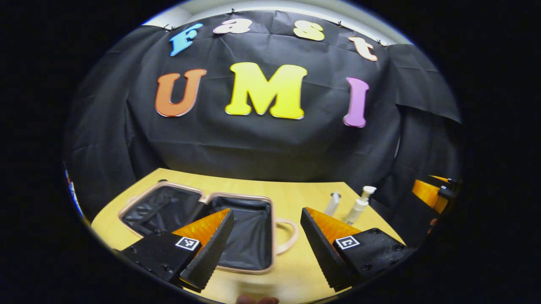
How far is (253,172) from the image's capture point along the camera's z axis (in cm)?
65.6

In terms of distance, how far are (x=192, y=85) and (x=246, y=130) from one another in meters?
0.40

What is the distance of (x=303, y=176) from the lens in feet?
2.25

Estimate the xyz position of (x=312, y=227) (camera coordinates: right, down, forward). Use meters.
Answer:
(0.037, 0.072, 0.098)

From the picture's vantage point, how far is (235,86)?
20.72 inches

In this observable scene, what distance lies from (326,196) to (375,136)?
0.52 metres

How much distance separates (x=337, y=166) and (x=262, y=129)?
1.547ft

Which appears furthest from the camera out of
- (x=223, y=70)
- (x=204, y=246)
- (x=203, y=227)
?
(x=223, y=70)

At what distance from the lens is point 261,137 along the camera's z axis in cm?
59.8

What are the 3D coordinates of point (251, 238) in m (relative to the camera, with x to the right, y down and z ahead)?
(-0.050, 0.254, 0.297)

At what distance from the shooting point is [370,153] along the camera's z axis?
66.8 cm

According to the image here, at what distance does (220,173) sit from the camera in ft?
2.12

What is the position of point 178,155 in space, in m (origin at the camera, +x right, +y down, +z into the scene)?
(-0.490, 0.003, 0.605)

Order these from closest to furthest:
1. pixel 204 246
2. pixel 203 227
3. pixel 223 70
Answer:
pixel 204 246, pixel 203 227, pixel 223 70

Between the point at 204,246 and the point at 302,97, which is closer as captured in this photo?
the point at 204,246

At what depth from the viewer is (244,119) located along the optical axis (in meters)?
0.57

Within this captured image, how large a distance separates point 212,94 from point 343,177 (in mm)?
878

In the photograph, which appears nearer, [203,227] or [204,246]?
[204,246]

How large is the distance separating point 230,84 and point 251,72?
11.5cm

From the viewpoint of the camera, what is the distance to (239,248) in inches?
10.13

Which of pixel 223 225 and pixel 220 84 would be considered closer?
pixel 223 225

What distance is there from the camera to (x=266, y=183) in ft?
2.12

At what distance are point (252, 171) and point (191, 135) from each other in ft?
1.21
